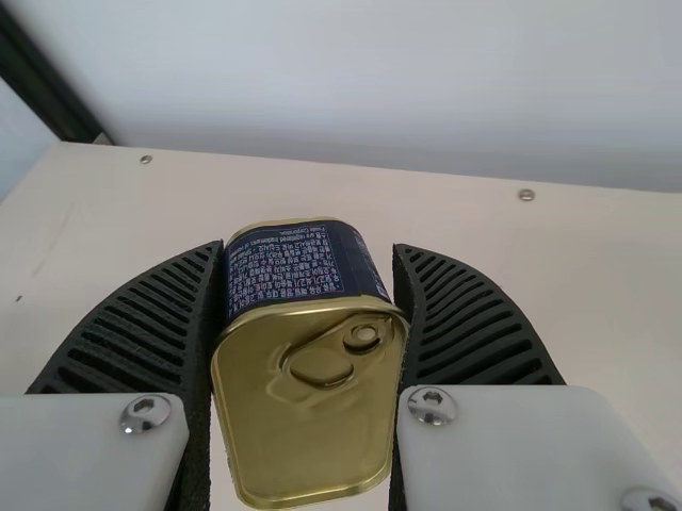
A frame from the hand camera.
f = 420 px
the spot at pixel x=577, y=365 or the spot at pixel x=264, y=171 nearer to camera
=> the spot at pixel x=577, y=365
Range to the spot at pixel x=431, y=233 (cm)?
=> 39.1 cm
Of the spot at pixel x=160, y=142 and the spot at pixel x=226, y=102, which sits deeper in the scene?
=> the spot at pixel x=160, y=142
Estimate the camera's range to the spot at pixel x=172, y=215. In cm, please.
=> 46.3 cm
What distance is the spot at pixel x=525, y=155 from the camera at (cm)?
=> 44.2 cm
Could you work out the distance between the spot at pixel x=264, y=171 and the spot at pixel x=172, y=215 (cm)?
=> 11.3 cm
